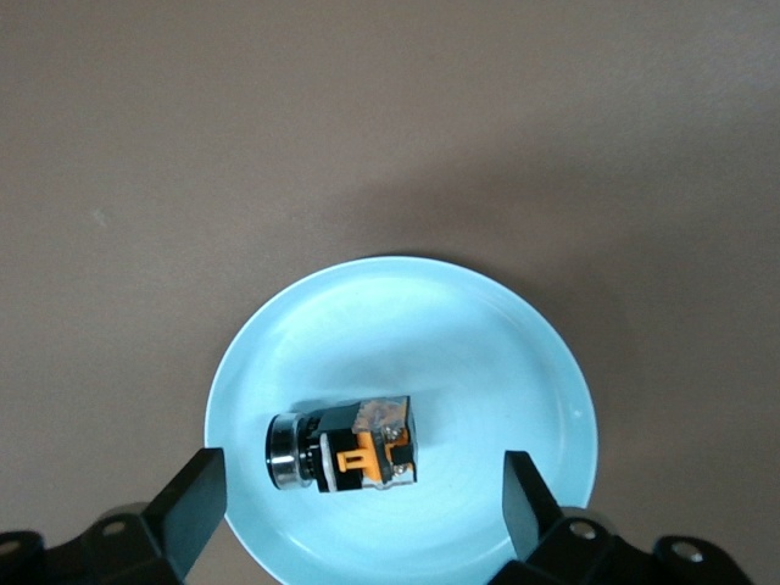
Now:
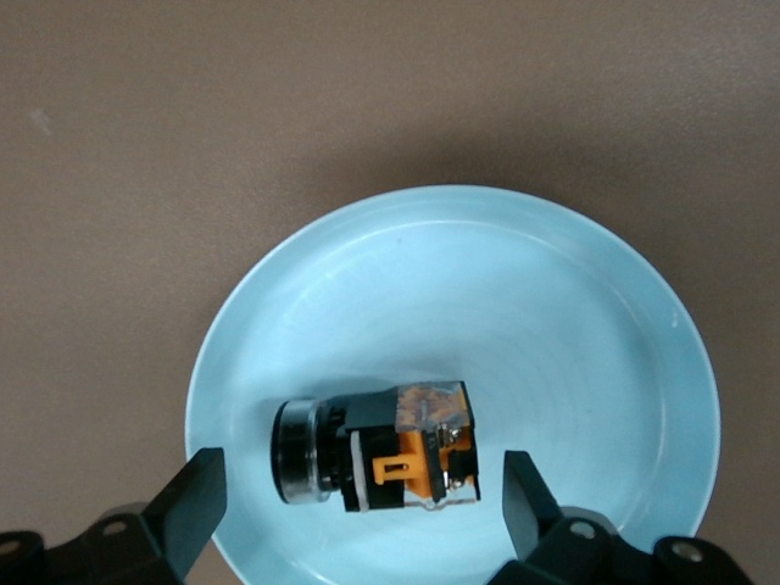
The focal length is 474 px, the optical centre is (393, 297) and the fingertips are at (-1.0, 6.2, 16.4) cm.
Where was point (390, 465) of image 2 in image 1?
[350, 457]
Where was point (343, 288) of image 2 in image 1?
[318, 329]
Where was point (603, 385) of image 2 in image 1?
[516, 396]
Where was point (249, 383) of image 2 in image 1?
[250, 402]
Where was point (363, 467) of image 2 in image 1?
[331, 459]
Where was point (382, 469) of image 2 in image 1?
[344, 461]
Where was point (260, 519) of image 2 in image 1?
[258, 500]
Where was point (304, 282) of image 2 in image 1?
[289, 325]
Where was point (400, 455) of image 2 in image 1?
[356, 450]
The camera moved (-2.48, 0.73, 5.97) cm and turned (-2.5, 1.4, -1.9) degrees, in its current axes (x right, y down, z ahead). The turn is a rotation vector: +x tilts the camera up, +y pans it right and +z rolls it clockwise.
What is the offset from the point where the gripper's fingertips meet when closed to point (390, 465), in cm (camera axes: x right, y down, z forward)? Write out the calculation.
In image 1: (350, 457)
Lens distortion: small
With the camera's turn undone = (350, 457) rotated by (2.5, -1.4, 1.9) degrees = (334, 433)
Parallax in x = 334 - 390 = -56 px
Pixels from centre = 334 - 393 = -59 px
Depth = (focal length × move right - pixels from centre × move ahead) / parallax = (474 × (-2.48) - (-59) × 5.97) / (-56) = (-1175.52 - (-352.23)) / (-56) = -823.29 / (-56) = 14.7 cm
Right of the camera = (x - centre x) × depth / focal length = (390 - 393) × 14.7 / 474 = -0.1 cm
Down from the camera = (y - centre y) × depth / focal length = (465 - 297) × 14.7 / 474 = 5.2 cm
From the fingertips = (right, down, depth) - fingertips = (-0.1, 5.2, 14.7) - (-1.0, 6.2, 16.4) = (0.9, -1.0, -1.7) cm
Would closing now pinch that exact spot? maybe
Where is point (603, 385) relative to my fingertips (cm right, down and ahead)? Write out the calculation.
In image 1: (516, 396)
Lens distortion: small
With the camera's turn undone = (516, 396) rotated by (2.5, -1.4, 1.9) degrees = (500, 378)
Parallax in x = 500 - 603 = -103 px
Pixels from centre = 500 - 393 = 107 px
Depth = (focal length × move right - pixels from centre × move ahead) / parallax = (474 × (-2.48) - 107 × 5.97) / (-103) = (-1175.52 - 638.79) / (-103) = -1814.31 / (-103) = 17.6 cm
Right of the camera = (x - centre x) × depth / focal length = (603 - 393) × 17.6 / 474 = 7.8 cm
Down from the camera = (y - centre y) × depth / focal length = (385 - 297) × 17.6 / 474 = 3.3 cm
From the fingertips = (right, down, depth) - fingertips = (7.8, 3.3, 17.6) - (-1.0, 6.2, 16.4) = (8.8, -2.9, 1.2) cm
Would closing now pinch that exact spot? no
